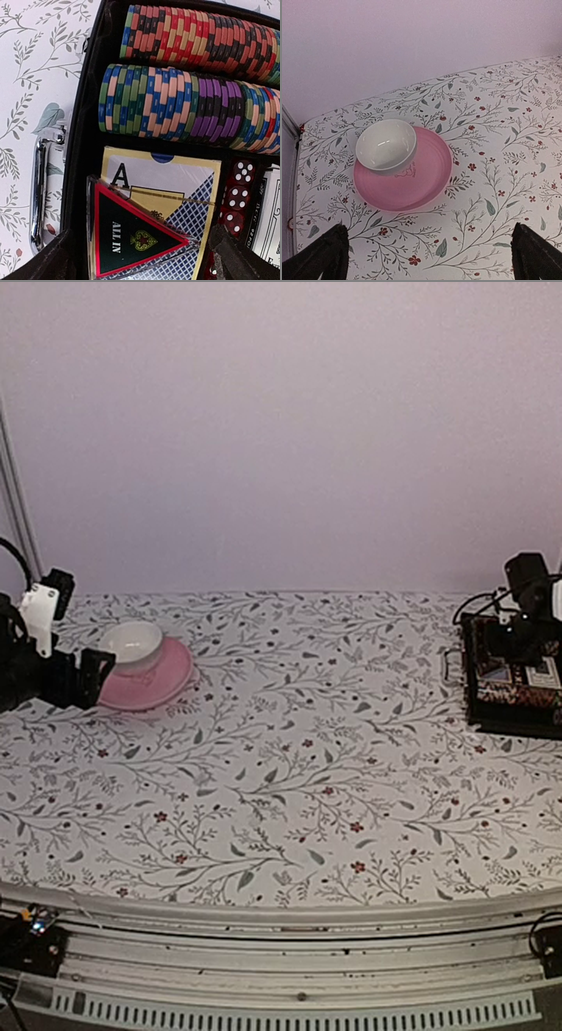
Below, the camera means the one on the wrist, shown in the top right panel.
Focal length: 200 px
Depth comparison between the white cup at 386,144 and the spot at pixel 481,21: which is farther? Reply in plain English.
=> From the camera's viewpoint, the farther of the white cup at 386,144 and the spot at pixel 481,21 is the spot at pixel 481,21.
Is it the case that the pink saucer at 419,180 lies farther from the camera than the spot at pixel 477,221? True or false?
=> True.
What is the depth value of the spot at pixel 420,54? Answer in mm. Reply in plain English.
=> The estimated depth of the spot at pixel 420,54 from the camera is 520 millimetres.
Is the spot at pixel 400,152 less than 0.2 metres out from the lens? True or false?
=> False.
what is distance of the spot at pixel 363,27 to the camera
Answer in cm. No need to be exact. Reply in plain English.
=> Measured from the camera, the spot at pixel 363,27 is 42 centimetres away.
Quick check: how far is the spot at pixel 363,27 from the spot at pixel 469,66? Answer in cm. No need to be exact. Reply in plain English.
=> The 3D distance between the spot at pixel 363,27 and the spot at pixel 469,66 comes to 35 centimetres.
